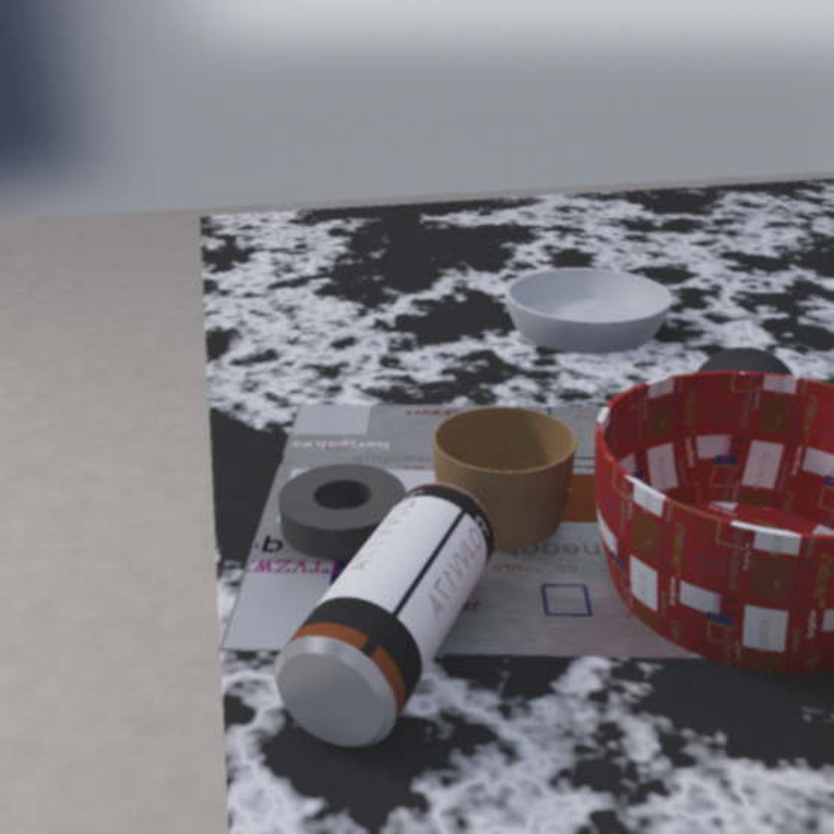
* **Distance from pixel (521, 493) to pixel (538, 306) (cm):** 37.2
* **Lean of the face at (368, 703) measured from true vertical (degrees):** 0
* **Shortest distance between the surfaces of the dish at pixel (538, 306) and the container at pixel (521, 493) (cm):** 20.1
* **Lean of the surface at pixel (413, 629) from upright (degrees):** 35
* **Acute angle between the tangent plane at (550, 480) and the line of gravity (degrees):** 2
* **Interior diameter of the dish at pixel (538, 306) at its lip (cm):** 12.7
